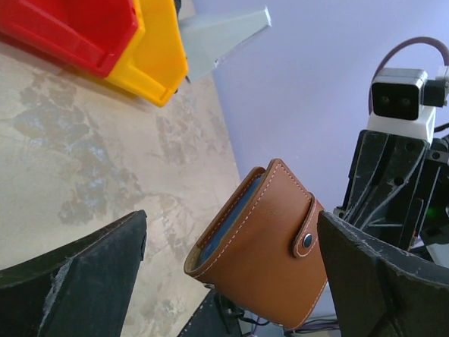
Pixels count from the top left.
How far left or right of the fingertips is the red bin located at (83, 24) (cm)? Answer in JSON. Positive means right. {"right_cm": -16.4}
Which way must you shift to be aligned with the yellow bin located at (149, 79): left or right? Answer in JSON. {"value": "left"}
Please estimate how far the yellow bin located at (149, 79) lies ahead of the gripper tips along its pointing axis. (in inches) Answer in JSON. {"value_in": 10.0}
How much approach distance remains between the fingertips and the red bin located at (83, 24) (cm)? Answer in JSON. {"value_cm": 24.2}
